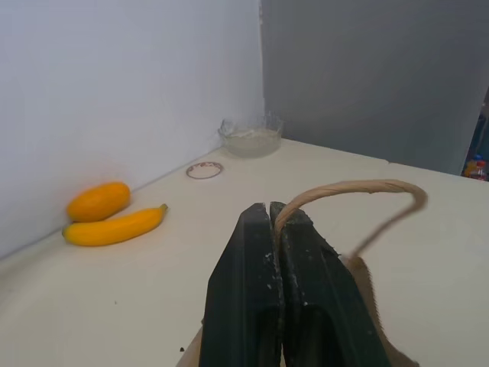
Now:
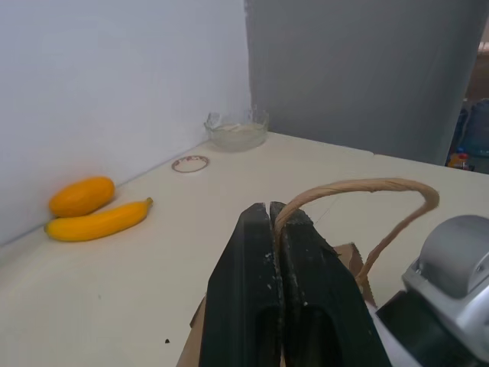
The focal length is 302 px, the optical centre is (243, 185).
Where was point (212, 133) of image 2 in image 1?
[225, 140]
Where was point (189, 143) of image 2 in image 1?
[203, 149]
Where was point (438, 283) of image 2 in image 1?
moved
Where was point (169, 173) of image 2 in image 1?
[183, 179]
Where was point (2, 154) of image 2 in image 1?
[24, 160]
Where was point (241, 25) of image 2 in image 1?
[255, 33]
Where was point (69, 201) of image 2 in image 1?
[87, 206]
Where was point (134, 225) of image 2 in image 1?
[148, 231]
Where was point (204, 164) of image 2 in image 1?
[218, 170]
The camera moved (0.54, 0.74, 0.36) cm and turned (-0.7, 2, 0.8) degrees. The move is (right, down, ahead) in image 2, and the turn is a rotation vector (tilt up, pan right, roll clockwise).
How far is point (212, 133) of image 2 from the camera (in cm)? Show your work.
In image 1: (225, 140)
Lens distortion: small
Without the rotation = (225, 140) rotated by (0.7, -2, -0.8) degrees = (214, 136)
Shift in y = 136 - 133 = 3 px, too small to triangulate
Depth ≈ 73.1 cm
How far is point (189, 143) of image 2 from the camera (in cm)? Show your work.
In image 1: (203, 149)
Lens distortion: small
Without the rotation = (203, 149) rotated by (0.7, -2, -0.8) degrees = (192, 146)
Shift in x = 192 - 189 = 3 px, too small to triangulate
Depth ≈ 76.6 cm
